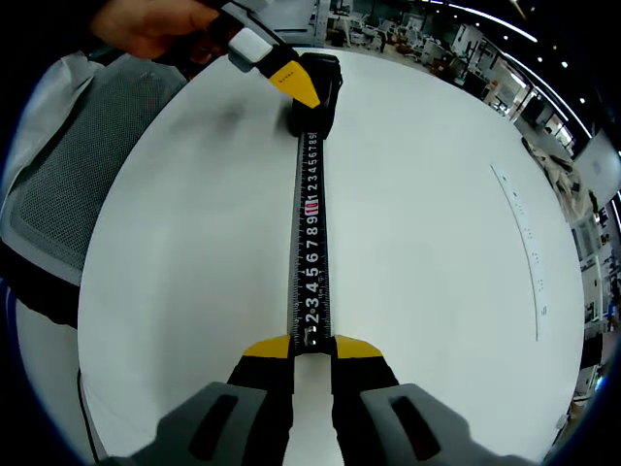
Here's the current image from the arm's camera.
Between the spot at pixel column 306, row 295 and the spot at pixel column 195, row 166, which is further from where the shot was taken?
(a) the spot at pixel column 195, row 166 (b) the spot at pixel column 306, row 295
(a)
Which one is less deep in the scene, the blade near column 310, row 234 or the spot at pixel column 442, row 104?
(a) the spot at pixel column 442, row 104 (b) the blade near column 310, row 234
(b)
the depth at the spot at pixel column 430, row 88?
(a) 17 cm (b) 35 cm (c) 71 cm (d) 145 cm
(b)
Work out how far the spot at pixel column 195, row 166 is from the blade near column 310, row 234.
(a) 14 cm (b) 4 cm (c) 8 cm (d) 2 cm
(a)
which one closer to camera, the spot at pixel column 236, row 93 or the spot at pixel column 413, row 381?
(a) the spot at pixel column 413, row 381 (b) the spot at pixel column 236, row 93
(a)
From where this photo was taken, how far away is the spot at pixel column 268, row 265?
(a) 10 cm (b) 22 cm (c) 14 cm (d) 6 cm
(c)
